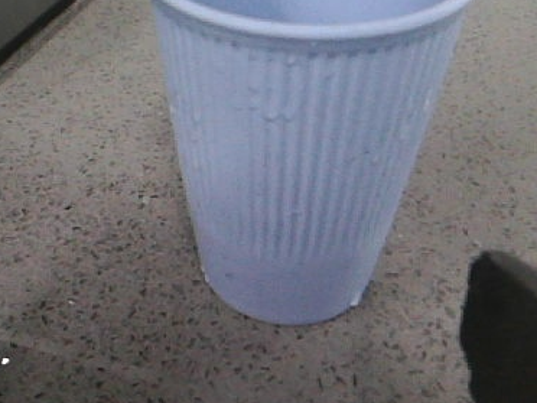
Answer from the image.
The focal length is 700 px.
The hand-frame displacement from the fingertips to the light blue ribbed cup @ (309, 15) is 3 centimetres to the right, 2 centimetres up and 12 centimetres forward.
